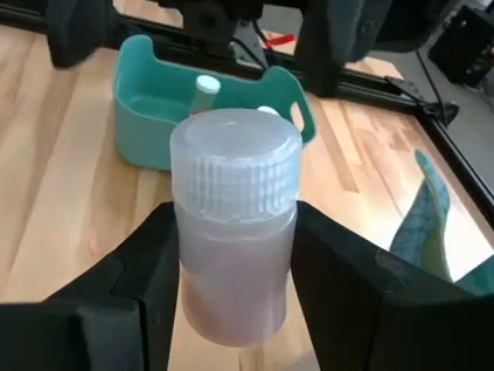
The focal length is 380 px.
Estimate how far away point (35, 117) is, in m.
0.402
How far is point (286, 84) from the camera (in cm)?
44.9
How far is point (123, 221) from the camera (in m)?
0.341
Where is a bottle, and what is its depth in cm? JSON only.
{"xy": [236, 146], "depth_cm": 8.4}
